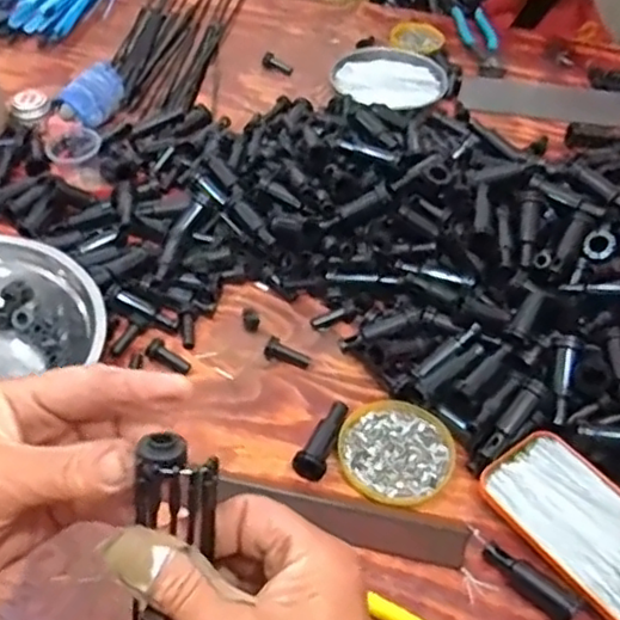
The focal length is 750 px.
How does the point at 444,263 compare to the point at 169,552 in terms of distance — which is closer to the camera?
the point at 169,552

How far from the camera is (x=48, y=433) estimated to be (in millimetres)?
318

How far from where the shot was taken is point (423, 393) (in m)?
0.57

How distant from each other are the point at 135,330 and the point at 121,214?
119 mm

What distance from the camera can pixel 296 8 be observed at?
3.511ft

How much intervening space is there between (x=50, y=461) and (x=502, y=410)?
358mm

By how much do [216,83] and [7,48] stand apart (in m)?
0.27

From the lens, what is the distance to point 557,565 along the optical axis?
1.651 ft

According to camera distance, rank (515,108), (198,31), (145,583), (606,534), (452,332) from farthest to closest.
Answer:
(198,31), (515,108), (452,332), (606,534), (145,583)

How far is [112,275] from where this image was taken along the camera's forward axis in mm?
637

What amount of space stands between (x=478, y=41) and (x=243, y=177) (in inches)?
17.61

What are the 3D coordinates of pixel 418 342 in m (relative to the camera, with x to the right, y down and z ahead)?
(0.086, 0.026, 0.598)

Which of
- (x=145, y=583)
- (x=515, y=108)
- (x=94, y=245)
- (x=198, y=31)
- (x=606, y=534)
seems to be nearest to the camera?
(x=145, y=583)

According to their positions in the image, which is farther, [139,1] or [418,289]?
[139,1]

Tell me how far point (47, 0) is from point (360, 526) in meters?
0.80

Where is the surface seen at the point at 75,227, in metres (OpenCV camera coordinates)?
(-0.217, -0.076, 0.688)

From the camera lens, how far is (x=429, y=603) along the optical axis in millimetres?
485

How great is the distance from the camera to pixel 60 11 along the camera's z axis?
38.19 inches

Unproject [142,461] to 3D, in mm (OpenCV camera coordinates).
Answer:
(-63, 57, 276)

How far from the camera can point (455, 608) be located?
1.588ft

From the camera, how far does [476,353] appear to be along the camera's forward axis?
59.0 centimetres

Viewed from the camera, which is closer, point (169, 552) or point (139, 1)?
point (169, 552)

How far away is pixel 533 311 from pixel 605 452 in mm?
120
